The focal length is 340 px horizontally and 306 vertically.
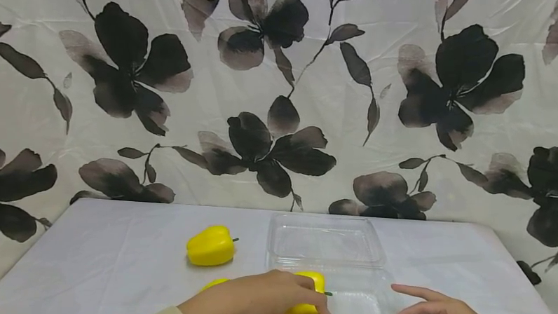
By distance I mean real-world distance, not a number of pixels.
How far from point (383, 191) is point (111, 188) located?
0.643m

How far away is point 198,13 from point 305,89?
0.751 ft

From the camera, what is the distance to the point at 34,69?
0.618m

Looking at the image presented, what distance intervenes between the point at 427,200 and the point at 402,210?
6.3cm

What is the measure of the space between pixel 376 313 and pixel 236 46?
0.576 meters

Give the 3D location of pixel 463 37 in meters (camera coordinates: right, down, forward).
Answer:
(0.298, -0.213, 0.548)

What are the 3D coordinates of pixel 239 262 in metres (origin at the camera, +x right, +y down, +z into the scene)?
(-0.079, 0.233, 0.673)

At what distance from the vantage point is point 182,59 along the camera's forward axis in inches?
24.58

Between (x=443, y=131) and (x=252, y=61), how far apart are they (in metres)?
0.404

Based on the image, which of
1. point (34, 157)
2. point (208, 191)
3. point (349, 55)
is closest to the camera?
point (349, 55)

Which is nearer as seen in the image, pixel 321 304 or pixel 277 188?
pixel 321 304

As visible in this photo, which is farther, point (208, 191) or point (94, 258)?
point (208, 191)

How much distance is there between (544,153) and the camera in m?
0.612

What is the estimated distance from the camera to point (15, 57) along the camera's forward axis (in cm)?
58.3

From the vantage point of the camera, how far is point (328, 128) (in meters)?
0.676

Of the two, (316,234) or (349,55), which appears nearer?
(349,55)

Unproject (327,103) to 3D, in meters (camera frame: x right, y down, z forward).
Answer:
(0.090, -0.111, 0.635)

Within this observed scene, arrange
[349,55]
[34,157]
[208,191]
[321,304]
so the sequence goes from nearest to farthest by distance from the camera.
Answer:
1. [321,304]
2. [349,55]
3. [34,157]
4. [208,191]

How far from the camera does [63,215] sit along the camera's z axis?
794 millimetres

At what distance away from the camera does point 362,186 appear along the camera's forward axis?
77.1 cm

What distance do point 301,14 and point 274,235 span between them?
1.559 ft

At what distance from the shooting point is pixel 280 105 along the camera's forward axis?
0.669 m

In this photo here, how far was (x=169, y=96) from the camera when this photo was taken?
673 millimetres
